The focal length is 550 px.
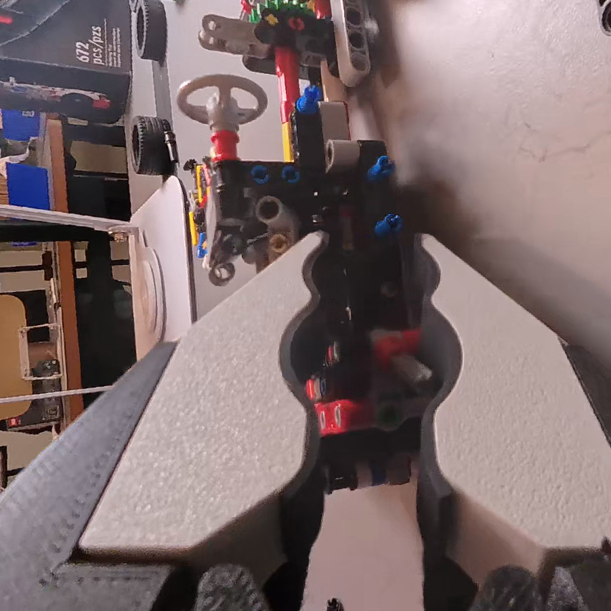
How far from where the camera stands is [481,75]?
0.134 meters

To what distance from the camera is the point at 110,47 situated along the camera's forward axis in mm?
528

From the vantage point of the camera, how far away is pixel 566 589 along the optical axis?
59 mm

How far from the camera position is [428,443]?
0.250 ft

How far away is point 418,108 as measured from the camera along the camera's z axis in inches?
6.23

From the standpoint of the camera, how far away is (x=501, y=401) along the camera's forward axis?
81 millimetres

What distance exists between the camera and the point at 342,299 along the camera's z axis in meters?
0.140

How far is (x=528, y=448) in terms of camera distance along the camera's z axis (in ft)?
0.241
